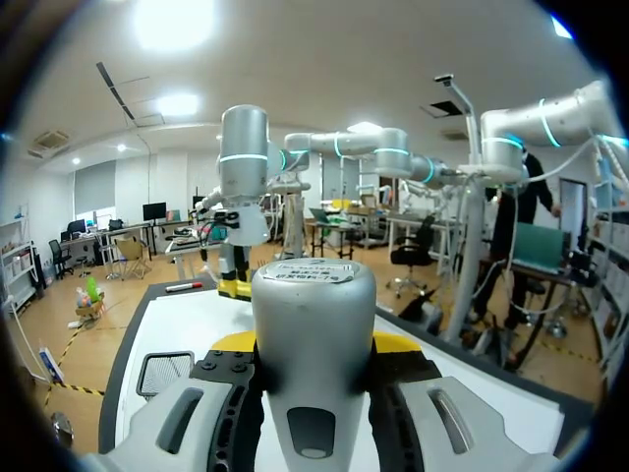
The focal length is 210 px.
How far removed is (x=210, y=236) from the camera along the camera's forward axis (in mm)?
1540

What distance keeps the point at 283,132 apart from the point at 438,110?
320.7 cm

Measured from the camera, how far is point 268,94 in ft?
7.930

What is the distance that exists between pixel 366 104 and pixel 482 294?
3.100 meters

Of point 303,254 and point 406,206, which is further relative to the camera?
point 406,206

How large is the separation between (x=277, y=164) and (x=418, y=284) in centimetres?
234.4

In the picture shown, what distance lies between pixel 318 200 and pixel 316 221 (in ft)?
8.875

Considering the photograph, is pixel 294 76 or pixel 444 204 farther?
pixel 444 204

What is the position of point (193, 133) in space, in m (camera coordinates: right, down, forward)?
(-2.529, -2.205, 3.169)

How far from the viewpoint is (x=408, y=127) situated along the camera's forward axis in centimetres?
345.3

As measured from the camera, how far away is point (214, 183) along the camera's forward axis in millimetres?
4496

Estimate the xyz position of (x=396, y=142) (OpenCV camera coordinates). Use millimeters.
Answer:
(265, -350, 623)

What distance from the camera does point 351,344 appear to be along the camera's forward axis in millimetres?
70

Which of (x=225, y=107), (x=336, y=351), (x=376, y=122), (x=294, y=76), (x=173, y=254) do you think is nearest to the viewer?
(x=336, y=351)

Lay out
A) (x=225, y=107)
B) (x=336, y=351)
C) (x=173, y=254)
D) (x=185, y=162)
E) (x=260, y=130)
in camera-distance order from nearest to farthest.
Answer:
(x=336, y=351)
(x=260, y=130)
(x=173, y=254)
(x=225, y=107)
(x=185, y=162)

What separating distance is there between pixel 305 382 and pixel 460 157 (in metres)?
5.068

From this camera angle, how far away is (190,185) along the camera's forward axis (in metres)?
4.177

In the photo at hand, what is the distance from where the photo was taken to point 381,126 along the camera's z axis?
11.889 ft

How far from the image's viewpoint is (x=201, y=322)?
43.2cm

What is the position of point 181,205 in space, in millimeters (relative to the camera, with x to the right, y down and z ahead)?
(-3307, -920, 4130)

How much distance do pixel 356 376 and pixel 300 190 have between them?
7.202 feet

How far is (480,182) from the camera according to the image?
0.709 meters

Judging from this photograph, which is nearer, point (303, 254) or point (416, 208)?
point (303, 254)
